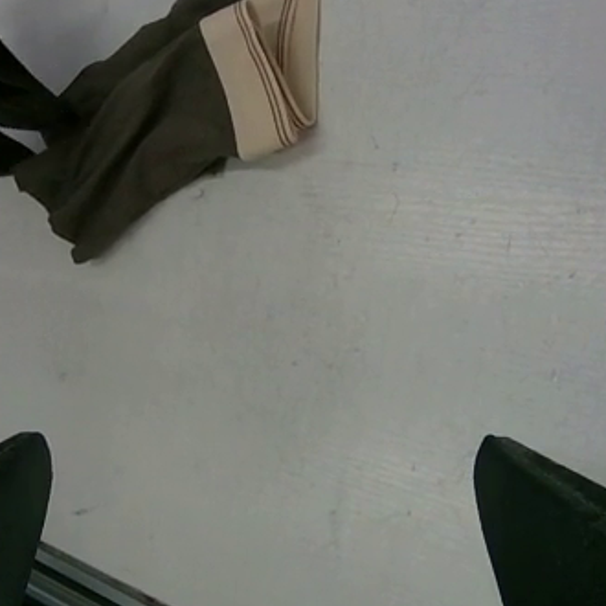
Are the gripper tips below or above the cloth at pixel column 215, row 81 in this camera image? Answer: below
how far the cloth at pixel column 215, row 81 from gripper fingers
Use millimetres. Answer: 336 mm
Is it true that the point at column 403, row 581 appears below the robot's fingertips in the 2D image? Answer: yes
